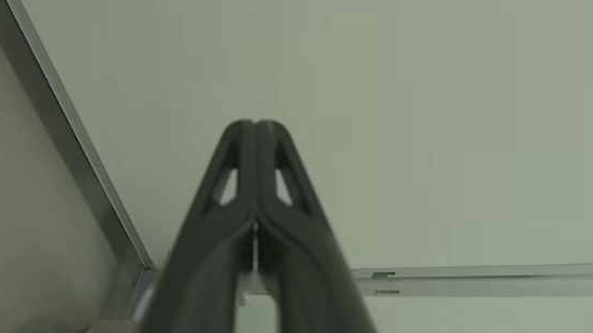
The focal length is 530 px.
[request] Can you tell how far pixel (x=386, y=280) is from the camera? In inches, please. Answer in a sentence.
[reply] The depth of pixel (x=386, y=280) is 35.6 inches.
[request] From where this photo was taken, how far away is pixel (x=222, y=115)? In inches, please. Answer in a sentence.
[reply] The z-distance from the camera to pixel (x=222, y=115) is 27.3 inches.
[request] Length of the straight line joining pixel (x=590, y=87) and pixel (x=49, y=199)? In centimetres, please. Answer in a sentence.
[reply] Pixel (x=590, y=87) and pixel (x=49, y=199) sit about 73.1 centimetres from each other.
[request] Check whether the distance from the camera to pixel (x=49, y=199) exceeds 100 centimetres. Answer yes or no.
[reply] no
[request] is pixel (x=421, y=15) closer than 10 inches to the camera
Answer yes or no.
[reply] no
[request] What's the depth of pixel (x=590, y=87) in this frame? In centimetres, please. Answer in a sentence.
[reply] From the lens, pixel (x=590, y=87) is about 62.7 centimetres away.
